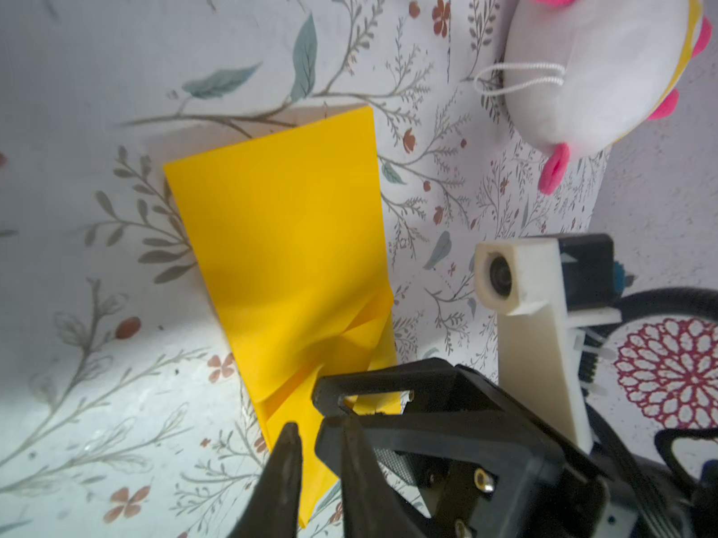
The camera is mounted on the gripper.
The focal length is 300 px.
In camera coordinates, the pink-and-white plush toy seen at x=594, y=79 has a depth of 17 cm.
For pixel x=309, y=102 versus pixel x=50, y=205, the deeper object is pixel x=309, y=102.
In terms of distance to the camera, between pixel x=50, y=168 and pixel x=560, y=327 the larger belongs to pixel x=560, y=327.
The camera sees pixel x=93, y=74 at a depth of 7 cm.
